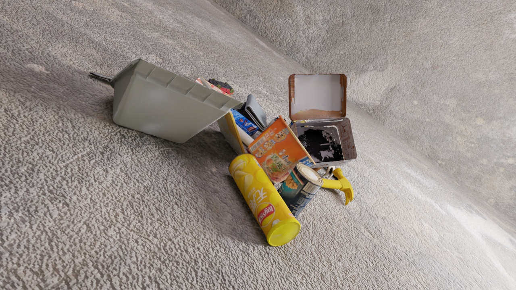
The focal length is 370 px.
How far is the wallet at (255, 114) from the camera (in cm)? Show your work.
Endpoints: (246, 99), (265, 128)
Physical size ≈ 11.7 cm
Apparent size = √((265 - 246)² + (128 - 99)²) = 35 px
Depth = focal length × physical size / apparent size = 370 × 11.7 / 35 = 123.7 cm
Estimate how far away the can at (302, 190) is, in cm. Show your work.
Endpoints: (316, 171), (288, 207)
Physical size ≈ 10.4 cm
Apparent size = √((316 - 288)² + (207 - 171)²) = 46 px
Depth = focal length × physical size / apparent size = 370 × 10.4 / 46 = 83.7 cm
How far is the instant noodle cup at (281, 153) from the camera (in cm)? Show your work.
Endpoints: (278, 116), (313, 165)
Physical size ≈ 14.9 cm
Apparent size = √((313 - 278)² + (165 - 116)²) = 60 px
Depth = focal length × physical size / apparent size = 370 × 14.9 / 60 = 91.9 cm
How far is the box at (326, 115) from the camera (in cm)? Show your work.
Endpoints: (314, 74), (327, 167)
Physical size ≈ 26.8 cm
Apparent size = √((327 - 314)² + (167 - 74)²) = 94 px
Depth = focal length × physical size / apparent size = 370 × 26.8 / 94 = 105.5 cm
